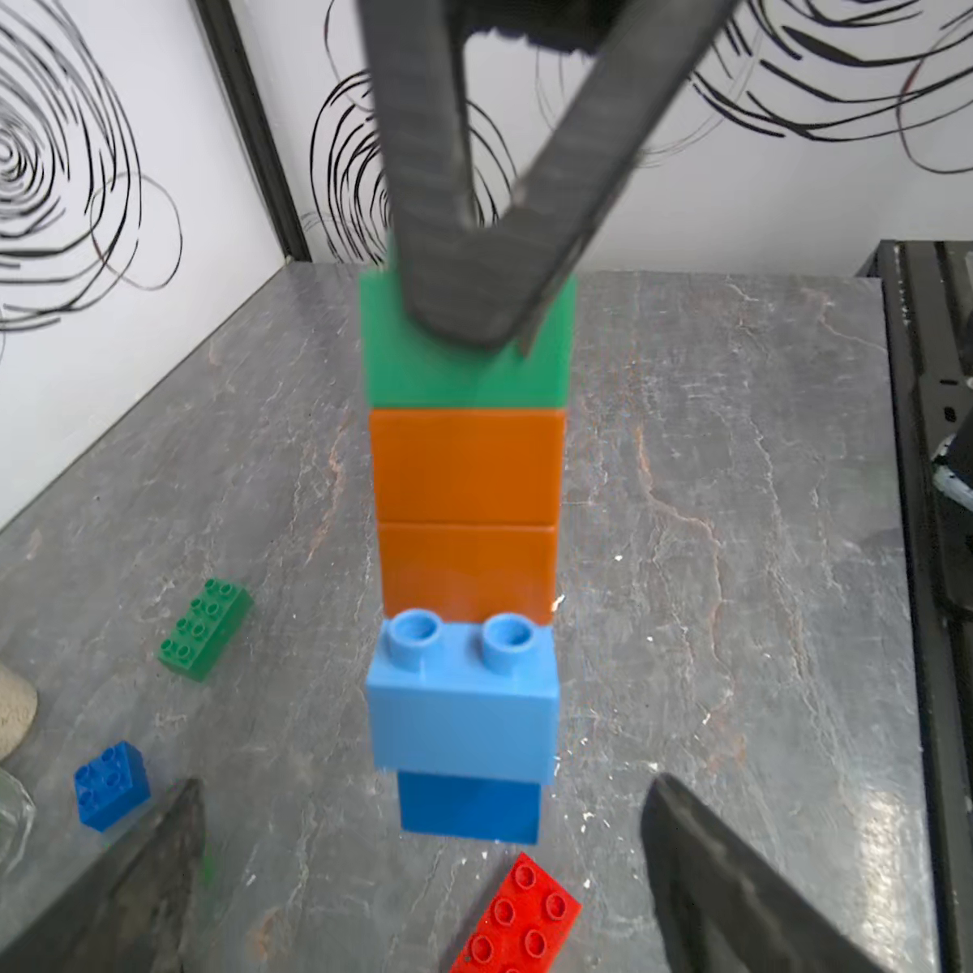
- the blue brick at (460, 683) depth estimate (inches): 3
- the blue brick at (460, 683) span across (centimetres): 3
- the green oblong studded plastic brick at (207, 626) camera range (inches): 15
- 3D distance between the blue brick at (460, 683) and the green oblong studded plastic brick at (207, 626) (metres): 0.33
